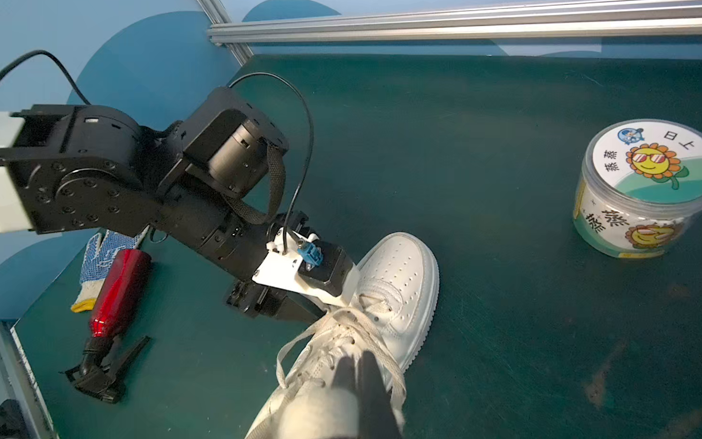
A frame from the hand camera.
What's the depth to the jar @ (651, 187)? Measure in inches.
9.4 in

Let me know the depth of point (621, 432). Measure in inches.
9.9 in

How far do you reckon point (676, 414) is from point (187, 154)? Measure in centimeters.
39.3 cm

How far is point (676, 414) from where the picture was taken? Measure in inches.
9.7 in

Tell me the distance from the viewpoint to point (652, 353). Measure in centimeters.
26.4 cm

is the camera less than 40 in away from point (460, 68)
yep

